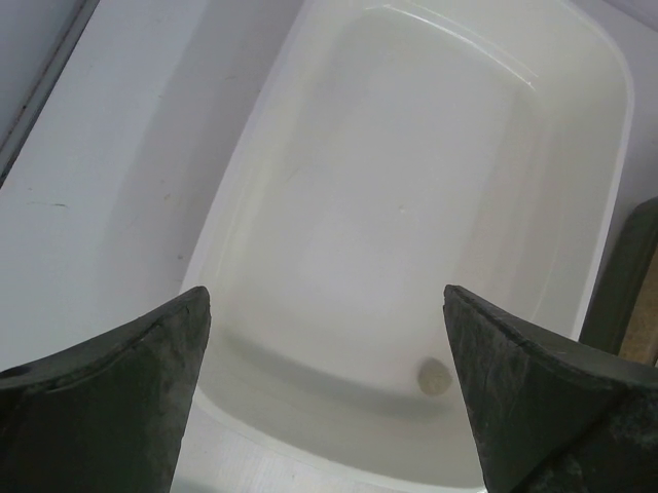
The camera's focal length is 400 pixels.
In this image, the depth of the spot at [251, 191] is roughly 38.1 centimetres.
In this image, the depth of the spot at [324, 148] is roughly 40.5 centimetres.
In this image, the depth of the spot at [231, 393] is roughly 31.7 centimetres.
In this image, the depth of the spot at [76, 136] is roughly 35.7 centimetres.
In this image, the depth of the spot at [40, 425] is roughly 6.3 centimetres.
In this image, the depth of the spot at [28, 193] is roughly 34.6 centimetres.
